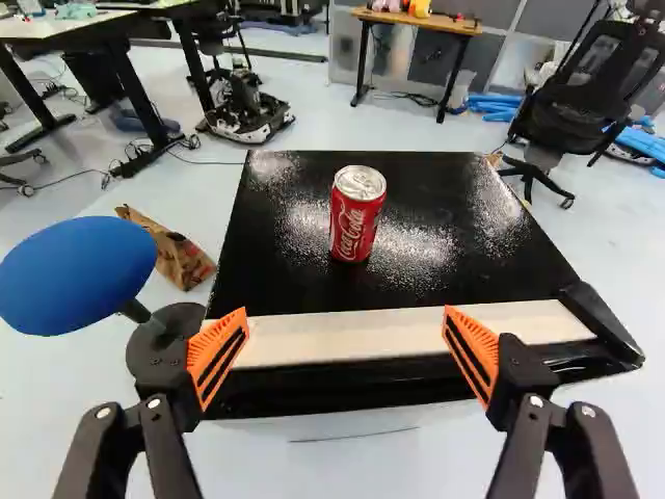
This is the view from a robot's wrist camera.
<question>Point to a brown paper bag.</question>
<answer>(176, 251)</answer>
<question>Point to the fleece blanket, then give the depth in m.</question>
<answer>Fleece blanket not found.</answer>
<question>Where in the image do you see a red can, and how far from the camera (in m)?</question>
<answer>(355, 217), 0.256 m</answer>
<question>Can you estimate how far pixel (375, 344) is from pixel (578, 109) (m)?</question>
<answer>1.905</answer>
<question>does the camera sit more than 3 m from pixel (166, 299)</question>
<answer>No.</answer>
